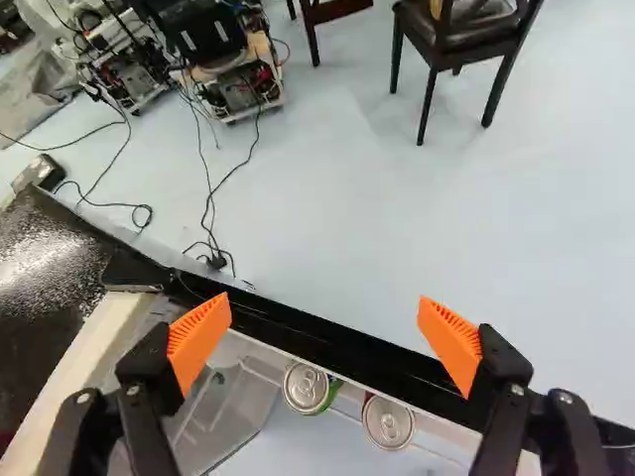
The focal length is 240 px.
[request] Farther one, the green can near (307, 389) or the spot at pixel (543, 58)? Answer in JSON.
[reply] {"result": "spot at pixel (543, 58)"}
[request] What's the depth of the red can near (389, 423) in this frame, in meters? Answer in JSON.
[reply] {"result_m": 0.271}
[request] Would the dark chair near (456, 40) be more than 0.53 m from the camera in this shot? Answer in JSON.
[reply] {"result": true}
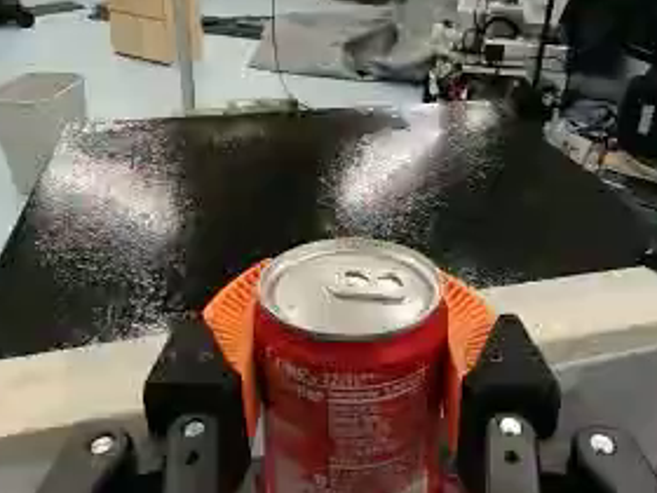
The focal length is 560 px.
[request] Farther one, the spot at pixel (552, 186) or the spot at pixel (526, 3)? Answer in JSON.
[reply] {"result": "spot at pixel (526, 3)"}
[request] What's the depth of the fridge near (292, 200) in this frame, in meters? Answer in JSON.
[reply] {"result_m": 0.445}
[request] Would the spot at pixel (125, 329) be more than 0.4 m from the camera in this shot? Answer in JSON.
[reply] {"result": false}
